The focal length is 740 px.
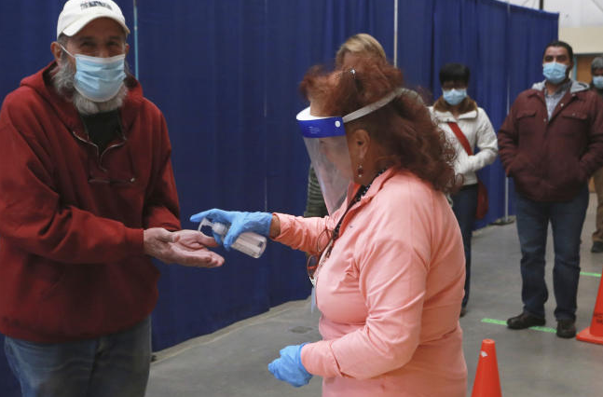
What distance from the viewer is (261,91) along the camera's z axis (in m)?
4.98

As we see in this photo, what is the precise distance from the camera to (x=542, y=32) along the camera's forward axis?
10.1 metres

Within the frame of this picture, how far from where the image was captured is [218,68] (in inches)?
181

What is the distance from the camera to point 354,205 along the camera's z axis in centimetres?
158

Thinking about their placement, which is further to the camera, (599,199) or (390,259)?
(599,199)

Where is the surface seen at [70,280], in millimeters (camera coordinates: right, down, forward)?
(-588, 208, 1911)

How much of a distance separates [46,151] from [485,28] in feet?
24.0

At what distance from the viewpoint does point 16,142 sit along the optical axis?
182 centimetres

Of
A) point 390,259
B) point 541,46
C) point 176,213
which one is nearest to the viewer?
point 390,259

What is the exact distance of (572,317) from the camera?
4623mm

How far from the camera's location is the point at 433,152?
1.58 m

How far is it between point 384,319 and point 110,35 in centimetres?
113

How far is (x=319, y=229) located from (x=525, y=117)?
291 cm

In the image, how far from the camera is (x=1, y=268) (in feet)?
6.31

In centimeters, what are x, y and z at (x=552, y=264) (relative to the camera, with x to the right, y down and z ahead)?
(228, 60, 659)

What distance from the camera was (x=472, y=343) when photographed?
4.48m

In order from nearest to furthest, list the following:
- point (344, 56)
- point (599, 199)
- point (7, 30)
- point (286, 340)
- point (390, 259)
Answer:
point (390, 259) < point (344, 56) < point (7, 30) < point (286, 340) < point (599, 199)

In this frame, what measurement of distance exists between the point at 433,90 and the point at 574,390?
4.10 meters

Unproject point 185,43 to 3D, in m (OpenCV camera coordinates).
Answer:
(-0.68, -0.91, 4.35)

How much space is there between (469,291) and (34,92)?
422 cm

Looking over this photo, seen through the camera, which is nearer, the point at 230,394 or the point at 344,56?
the point at 344,56

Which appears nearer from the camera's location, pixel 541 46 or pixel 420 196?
pixel 420 196

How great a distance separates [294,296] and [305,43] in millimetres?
1864
